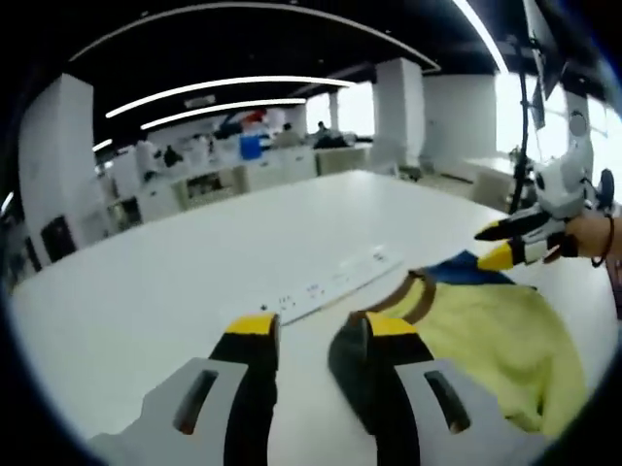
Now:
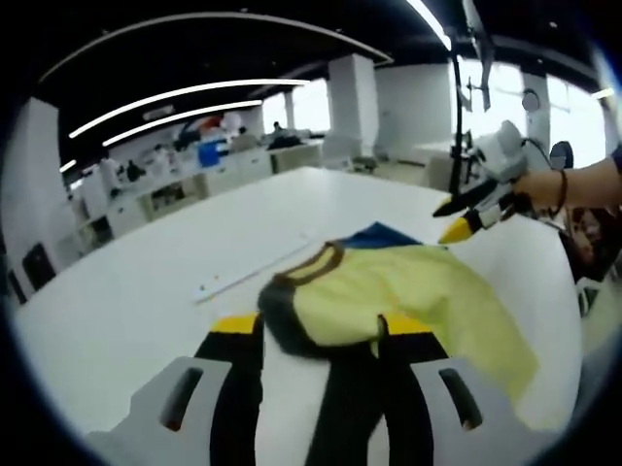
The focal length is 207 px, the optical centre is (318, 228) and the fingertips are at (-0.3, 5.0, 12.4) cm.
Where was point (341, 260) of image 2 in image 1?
[434, 299]
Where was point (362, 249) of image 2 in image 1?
[455, 286]
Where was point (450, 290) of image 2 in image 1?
[544, 344]
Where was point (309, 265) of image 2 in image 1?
[396, 303]
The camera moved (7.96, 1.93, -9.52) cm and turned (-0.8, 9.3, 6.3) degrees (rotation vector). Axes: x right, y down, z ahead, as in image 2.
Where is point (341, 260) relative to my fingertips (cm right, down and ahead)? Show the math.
In image 1: (434, 299)
Lens distortion: too large to triangulate
Depth ≈ 33.2 cm
Right of the camera ≈ 3.7 cm
Down from the camera ≈ 5.3 cm
Offset = (right, down, depth) - fingertips = (3.7, 5.3, 33.2) - (-0.3, 5.0, 12.4) = (4.0, 0.3, 20.8) cm
Would closing now pinch that exact spot? no
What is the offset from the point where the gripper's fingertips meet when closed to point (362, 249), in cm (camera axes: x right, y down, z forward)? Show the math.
In image 1: (455, 286)
Lens distortion: too large to triangulate
Depth ≈ 35.4 cm
Right of the camera ≈ 7.5 cm
Down from the camera ≈ 3.8 cm
Offset = (right, down, depth) - fingertips = (7.5, 3.8, 35.4) - (-0.3, 5.0, 12.4) = (7.8, -1.2, 23.0) cm
Would closing now pinch that exact spot? no
